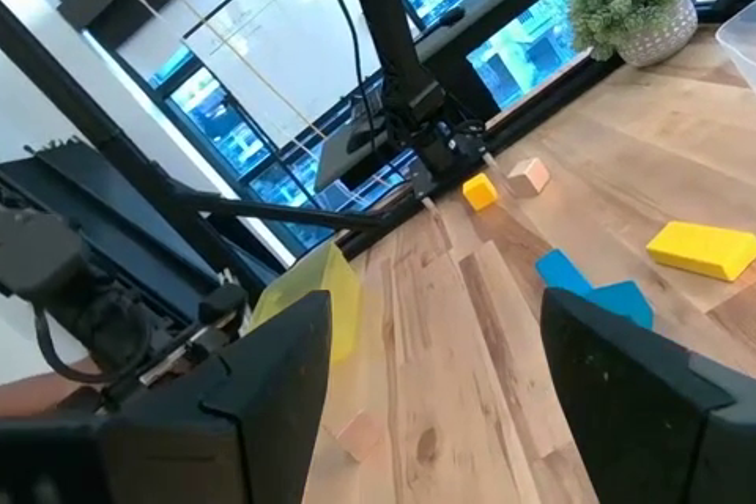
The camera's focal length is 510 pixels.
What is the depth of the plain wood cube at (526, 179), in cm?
56.0
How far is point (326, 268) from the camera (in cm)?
60.8
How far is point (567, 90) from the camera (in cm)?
72.4
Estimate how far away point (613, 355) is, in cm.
7.7
